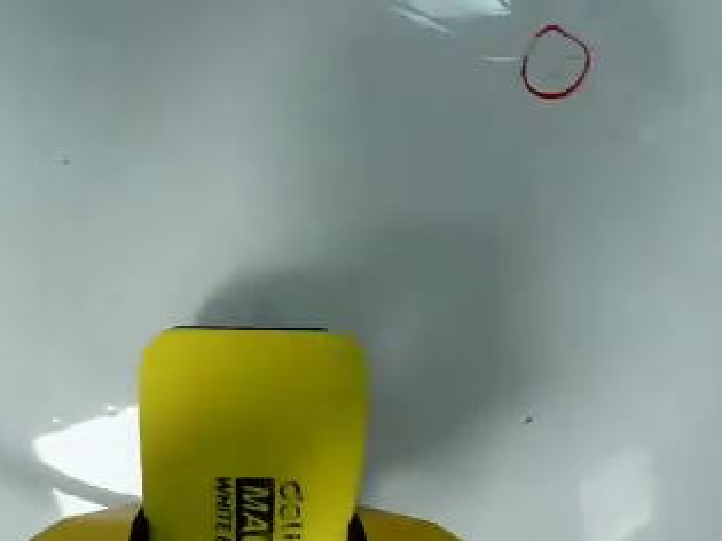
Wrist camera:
<question>Work out how far point (5, 65) is from point (76, 477). Answer in cm. Leave out the unit.</question>
<answer>15.0</answer>
<question>Work out which of point (5, 65) and point (326, 494) is closer to the camera.</question>
<answer>point (326, 494)</answer>
<question>How much distance separates the camera from point (237, 450) (cm)? Leave out the unit.</question>
<answer>8.5</answer>
<question>Which is more close to camera, point (395, 377) or point (138, 523)?</question>
<answer>point (138, 523)</answer>
<question>What's the range from the camera to point (76, 477) (cm)? Leave out the unit.</question>
<answer>12.4</answer>
<question>How far from the camera would you say point (649, 177) is (cm)? Leave out the unit.</question>
<answer>18.1</answer>
<question>How far apart, point to point, are point (138, 523) and point (237, 450) (cm)? Leave out the unit.</question>
<answer>2.6</answer>
